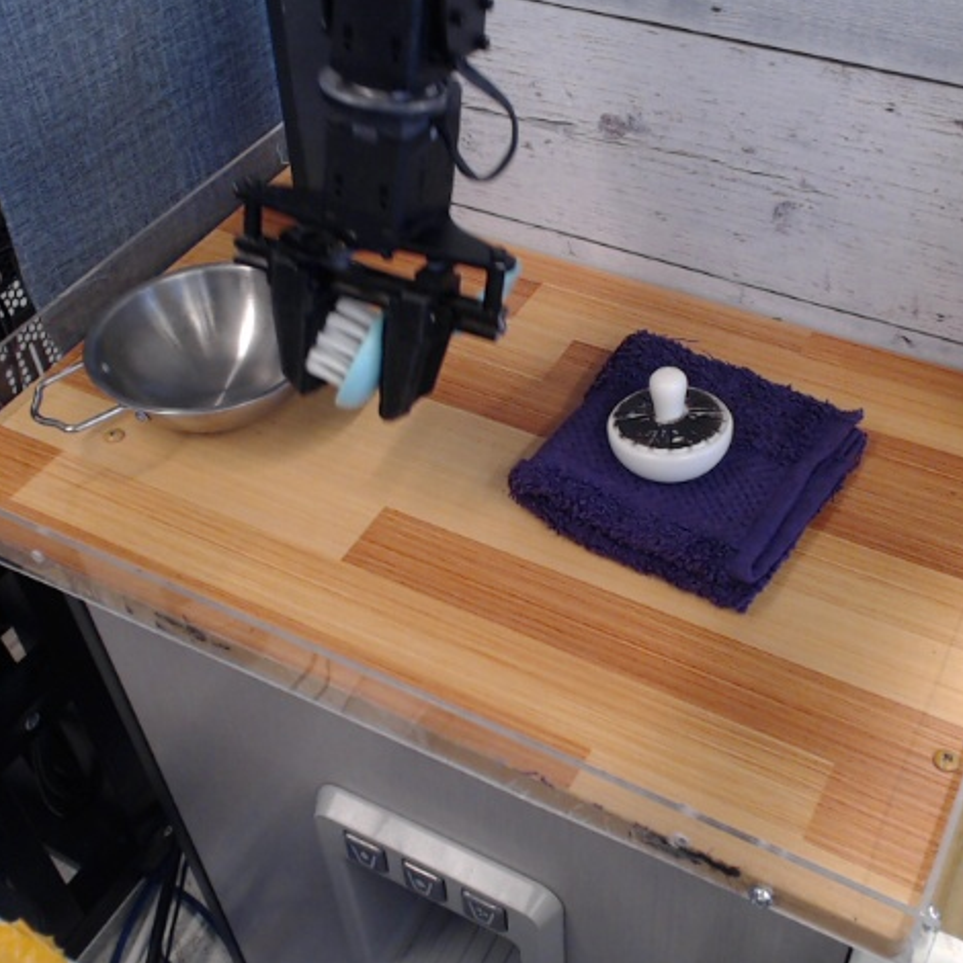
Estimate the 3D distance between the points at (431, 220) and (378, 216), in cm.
2.7
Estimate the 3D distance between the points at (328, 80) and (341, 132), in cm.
1.6
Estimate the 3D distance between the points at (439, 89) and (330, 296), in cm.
8.6
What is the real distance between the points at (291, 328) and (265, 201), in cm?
4.4
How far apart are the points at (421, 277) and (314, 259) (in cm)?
4.1
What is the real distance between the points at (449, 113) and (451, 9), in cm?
4.8
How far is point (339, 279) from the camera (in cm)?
42.7
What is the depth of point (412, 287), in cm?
41.1
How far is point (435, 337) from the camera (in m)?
0.42
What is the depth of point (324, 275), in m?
0.43
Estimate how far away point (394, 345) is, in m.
0.42
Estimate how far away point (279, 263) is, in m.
0.42
